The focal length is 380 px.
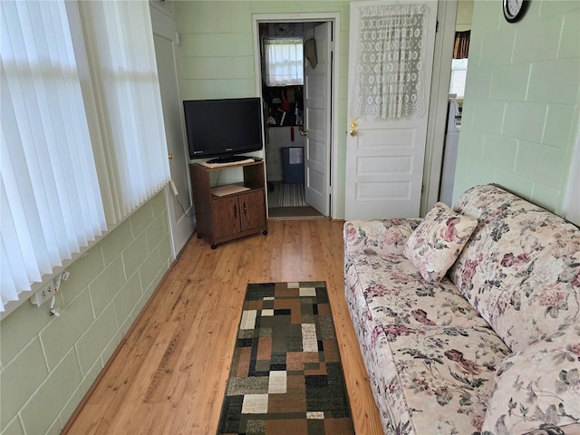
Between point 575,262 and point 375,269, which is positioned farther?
point 375,269

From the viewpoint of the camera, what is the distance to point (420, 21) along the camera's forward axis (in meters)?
3.51

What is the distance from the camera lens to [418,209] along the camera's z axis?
410 cm

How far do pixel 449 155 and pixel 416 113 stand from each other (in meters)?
0.62

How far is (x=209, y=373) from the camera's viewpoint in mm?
2033

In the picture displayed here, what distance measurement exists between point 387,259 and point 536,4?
4.87 feet

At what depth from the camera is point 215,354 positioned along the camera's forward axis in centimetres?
218

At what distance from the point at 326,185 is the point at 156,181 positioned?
6.69ft

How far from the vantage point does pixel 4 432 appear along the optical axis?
136 cm

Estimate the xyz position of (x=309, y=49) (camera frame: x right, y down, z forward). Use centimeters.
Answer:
(21, -185, 418)

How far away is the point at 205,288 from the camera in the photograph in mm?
2920

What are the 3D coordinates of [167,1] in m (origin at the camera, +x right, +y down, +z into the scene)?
(-1.09, -1.92, 3.39)

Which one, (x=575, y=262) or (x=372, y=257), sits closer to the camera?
(x=575, y=262)

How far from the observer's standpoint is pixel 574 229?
1.51m

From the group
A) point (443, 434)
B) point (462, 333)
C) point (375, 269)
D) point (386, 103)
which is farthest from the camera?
point (386, 103)

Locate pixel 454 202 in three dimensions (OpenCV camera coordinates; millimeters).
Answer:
(1120, -102, 2592)

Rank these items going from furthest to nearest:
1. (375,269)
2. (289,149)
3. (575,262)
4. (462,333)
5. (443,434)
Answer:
(289,149) → (375,269) → (462,333) → (575,262) → (443,434)

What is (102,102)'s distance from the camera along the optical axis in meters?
2.06

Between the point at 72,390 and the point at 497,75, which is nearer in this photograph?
the point at 72,390

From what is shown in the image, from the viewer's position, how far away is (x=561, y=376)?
3.15 ft

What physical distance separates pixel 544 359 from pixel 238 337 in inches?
65.9

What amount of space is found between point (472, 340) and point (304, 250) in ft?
6.88

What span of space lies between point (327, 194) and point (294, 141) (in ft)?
6.17
